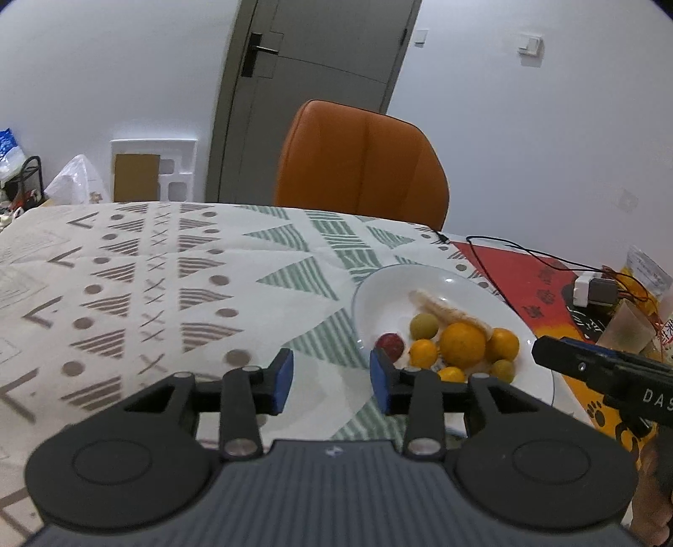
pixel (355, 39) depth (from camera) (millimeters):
1241
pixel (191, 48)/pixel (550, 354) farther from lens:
pixel (191, 48)
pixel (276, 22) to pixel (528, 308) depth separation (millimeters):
665
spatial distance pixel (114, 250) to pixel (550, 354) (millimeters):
391
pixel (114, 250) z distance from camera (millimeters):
271
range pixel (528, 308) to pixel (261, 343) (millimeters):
407
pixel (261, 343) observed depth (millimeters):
232
